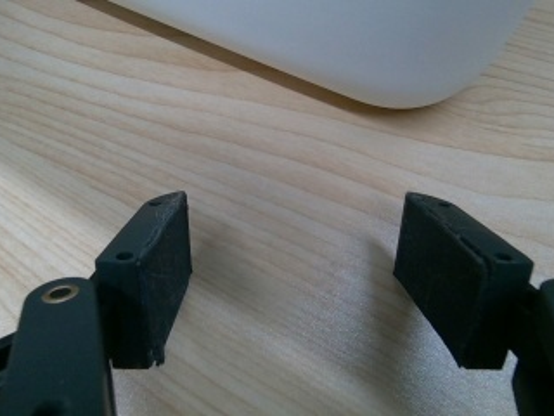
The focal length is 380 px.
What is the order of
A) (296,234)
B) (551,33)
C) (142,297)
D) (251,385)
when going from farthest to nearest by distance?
1. (551,33)
2. (296,234)
3. (251,385)
4. (142,297)

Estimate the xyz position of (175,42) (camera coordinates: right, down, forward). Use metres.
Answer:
(-0.041, -0.068, 0.152)

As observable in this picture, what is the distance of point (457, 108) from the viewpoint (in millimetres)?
138

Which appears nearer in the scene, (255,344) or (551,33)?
(255,344)

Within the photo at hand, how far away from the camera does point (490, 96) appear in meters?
0.142

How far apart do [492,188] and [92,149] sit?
0.132 m

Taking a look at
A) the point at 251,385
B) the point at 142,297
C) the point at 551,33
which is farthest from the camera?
the point at 551,33

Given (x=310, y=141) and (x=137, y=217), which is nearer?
(x=137, y=217)

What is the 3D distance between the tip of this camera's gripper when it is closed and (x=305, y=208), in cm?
0.8

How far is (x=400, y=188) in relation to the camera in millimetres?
121

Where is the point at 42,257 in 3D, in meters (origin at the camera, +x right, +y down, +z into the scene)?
(-0.068, 0.014, 0.106)

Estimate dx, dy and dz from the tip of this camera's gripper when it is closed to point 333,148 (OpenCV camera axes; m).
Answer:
(0.014, -0.027, 0.015)

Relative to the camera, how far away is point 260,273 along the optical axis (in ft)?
0.348

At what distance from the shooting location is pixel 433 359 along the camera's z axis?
96mm

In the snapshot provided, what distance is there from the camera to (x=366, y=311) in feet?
0.334

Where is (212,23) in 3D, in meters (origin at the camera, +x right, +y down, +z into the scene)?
(-0.022, -0.063, 0.128)

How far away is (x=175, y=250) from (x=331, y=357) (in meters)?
0.048

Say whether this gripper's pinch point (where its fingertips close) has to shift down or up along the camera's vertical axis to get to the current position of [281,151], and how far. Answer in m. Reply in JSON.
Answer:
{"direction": "up", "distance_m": 0.025}

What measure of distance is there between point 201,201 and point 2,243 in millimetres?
59

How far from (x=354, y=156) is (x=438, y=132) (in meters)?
0.033

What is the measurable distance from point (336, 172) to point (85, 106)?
0.093 meters

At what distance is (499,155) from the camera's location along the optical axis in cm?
12.9

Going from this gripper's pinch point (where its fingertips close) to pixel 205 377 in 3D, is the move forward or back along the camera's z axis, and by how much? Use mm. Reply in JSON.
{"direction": "back", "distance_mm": 20}

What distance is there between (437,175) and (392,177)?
0.049 feet

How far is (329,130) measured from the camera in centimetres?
13.2

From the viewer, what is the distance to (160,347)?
7.0 cm

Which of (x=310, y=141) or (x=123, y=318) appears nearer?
(x=123, y=318)
